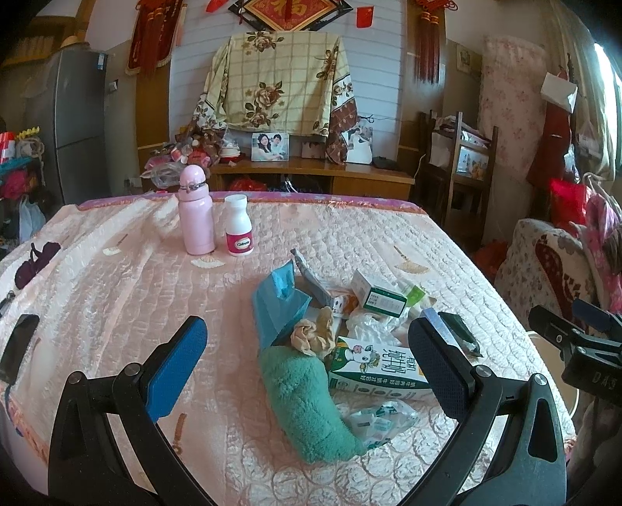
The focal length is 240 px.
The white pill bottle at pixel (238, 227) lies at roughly 40.5 cm from the camera.
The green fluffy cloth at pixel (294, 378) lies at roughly 18.7 cm from the camera.
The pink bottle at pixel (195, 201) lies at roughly 37.8 cm from the camera.
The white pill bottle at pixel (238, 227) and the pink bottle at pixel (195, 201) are 9.2 cm apart.
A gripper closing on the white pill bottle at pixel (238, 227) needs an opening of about 4.7 cm.
